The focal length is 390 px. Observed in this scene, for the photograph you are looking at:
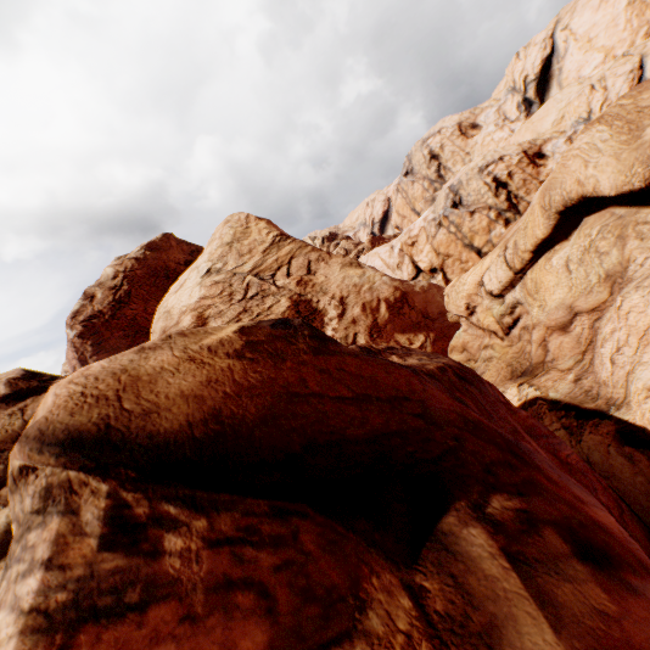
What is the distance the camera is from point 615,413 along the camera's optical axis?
13.3 metres

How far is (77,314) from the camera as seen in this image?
49.5 meters

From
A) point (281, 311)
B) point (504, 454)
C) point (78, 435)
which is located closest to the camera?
point (78, 435)

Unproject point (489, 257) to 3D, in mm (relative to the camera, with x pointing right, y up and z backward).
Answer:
(9261, 3854, -22034)

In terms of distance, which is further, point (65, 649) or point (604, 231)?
point (604, 231)

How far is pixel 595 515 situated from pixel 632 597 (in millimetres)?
1585

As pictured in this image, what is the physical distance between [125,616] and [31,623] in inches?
27.5

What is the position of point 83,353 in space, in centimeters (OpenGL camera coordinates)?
(-3010, -347, -4787)

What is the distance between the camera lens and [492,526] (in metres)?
4.62

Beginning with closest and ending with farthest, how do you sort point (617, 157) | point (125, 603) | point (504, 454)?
1. point (125, 603)
2. point (504, 454)
3. point (617, 157)

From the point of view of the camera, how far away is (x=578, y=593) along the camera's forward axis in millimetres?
4146

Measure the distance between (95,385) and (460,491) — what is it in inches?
196

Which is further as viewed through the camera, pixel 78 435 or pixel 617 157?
pixel 617 157

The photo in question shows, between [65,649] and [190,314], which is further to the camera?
[190,314]

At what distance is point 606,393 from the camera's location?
46.6 ft

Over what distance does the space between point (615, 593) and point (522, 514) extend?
1.02 metres

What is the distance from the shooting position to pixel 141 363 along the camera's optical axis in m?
5.46

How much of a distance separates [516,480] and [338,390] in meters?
2.78

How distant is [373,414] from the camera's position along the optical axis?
575 centimetres

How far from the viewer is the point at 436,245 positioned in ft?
174

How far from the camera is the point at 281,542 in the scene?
4260 mm

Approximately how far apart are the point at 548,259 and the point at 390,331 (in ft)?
53.1

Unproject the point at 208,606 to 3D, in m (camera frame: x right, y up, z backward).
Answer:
(-1.08, -2.59, -3.69)
